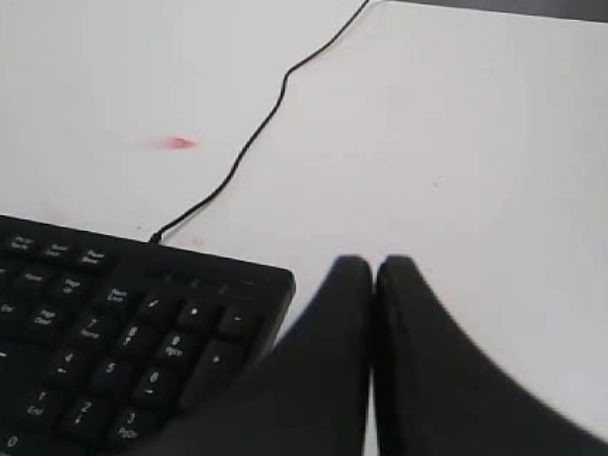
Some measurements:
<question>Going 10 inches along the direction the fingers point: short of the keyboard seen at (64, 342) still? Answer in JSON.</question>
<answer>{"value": false}</answer>
